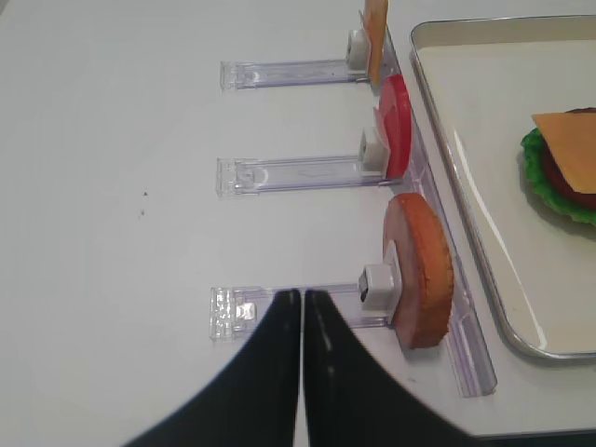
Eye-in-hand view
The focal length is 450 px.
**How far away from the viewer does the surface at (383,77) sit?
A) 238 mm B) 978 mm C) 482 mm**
C) 482 mm

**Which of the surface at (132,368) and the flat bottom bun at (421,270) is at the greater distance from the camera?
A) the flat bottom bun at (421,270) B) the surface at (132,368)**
B) the surface at (132,368)

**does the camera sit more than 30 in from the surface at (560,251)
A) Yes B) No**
B) No

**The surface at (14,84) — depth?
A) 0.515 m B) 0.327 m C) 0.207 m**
A) 0.515 m

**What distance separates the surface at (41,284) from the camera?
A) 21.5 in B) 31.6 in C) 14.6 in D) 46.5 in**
C) 14.6 in

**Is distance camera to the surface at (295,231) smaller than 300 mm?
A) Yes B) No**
B) No

